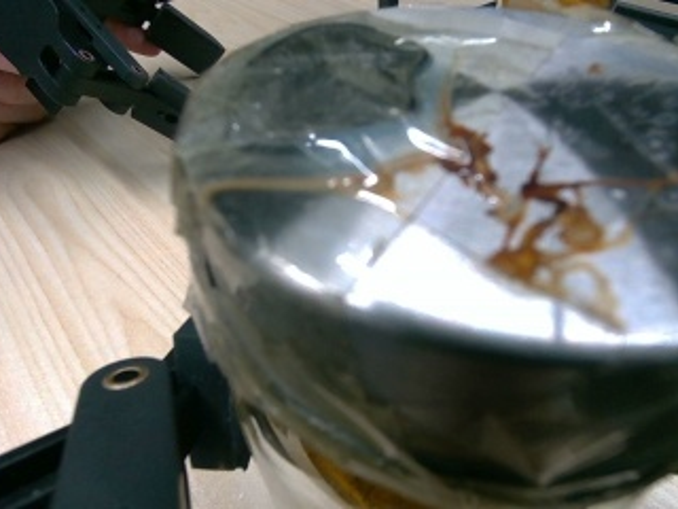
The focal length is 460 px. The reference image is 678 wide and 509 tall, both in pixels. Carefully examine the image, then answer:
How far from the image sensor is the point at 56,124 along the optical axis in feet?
0.84

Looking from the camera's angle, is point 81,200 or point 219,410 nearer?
point 219,410

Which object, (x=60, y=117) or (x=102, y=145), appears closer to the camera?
(x=102, y=145)

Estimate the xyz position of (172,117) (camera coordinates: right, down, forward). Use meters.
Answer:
(-0.071, -0.059, 0.207)

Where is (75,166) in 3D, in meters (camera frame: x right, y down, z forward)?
(-0.122, -0.041, 0.225)

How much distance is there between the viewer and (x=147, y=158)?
229 millimetres

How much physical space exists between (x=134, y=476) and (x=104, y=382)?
21mm

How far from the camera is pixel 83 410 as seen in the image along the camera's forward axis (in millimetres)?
65

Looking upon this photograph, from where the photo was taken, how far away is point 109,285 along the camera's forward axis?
0.17 meters

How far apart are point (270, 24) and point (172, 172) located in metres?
0.21

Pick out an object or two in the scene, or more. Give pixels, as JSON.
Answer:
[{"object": "lid", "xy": [507, 242]}]

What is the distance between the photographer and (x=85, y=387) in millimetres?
70

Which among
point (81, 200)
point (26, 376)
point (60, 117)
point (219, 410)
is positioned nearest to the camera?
point (219, 410)

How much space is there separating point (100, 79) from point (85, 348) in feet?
0.33

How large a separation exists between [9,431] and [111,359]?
1.14 inches

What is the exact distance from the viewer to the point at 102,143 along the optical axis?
0.789 ft

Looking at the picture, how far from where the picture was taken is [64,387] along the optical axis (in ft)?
0.47

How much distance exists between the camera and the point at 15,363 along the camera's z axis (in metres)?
0.15
